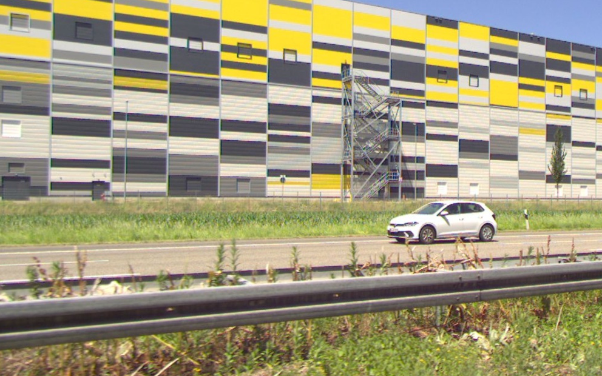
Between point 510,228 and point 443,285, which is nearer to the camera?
point 443,285

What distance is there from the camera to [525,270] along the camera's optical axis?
573cm

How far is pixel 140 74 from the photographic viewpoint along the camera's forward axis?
248 ft

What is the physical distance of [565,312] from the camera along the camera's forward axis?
5970mm

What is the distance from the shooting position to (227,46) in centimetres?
7959

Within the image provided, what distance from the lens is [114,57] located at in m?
74.5

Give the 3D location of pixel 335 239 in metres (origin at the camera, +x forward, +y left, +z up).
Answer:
(20.36, -1.20, -1.69)

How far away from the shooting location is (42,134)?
71.5 m

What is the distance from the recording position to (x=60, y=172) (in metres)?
72.2

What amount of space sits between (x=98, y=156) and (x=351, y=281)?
239 feet

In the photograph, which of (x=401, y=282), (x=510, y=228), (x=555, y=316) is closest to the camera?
(x=401, y=282)

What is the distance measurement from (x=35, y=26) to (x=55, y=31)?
1963 millimetres

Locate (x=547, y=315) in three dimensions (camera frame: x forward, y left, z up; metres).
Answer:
(5.78, -2.48, -1.24)

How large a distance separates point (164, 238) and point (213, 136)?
57830 mm

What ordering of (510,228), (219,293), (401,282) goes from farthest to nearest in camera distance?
(510,228), (401,282), (219,293)

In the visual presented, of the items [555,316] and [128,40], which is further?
[128,40]

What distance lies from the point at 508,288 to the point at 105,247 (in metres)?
14.3

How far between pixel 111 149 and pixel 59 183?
6751mm

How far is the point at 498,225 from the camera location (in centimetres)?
2086

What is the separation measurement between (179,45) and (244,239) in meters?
60.7

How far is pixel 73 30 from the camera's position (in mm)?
72877

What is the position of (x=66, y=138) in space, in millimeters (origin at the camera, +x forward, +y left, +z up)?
(72474, 26514, 5500)

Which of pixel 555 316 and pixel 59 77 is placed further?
pixel 59 77
